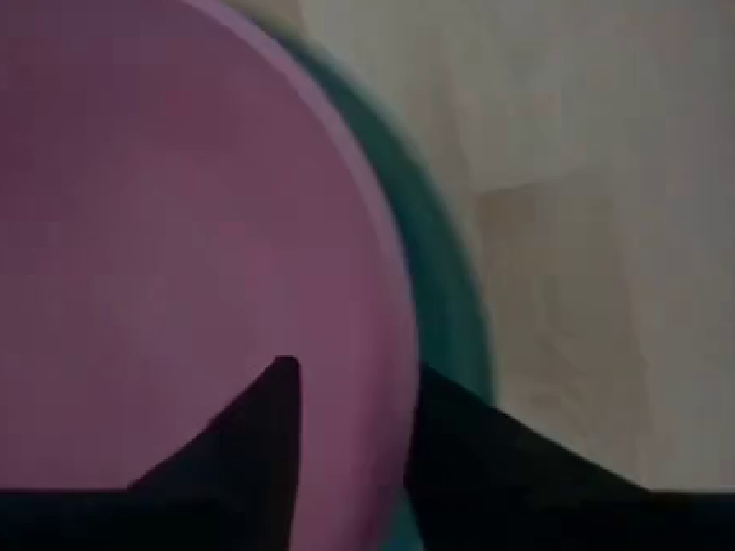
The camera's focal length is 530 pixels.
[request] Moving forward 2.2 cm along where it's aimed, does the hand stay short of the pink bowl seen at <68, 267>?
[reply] Yes.
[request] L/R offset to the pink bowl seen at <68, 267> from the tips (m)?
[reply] 0.074 left
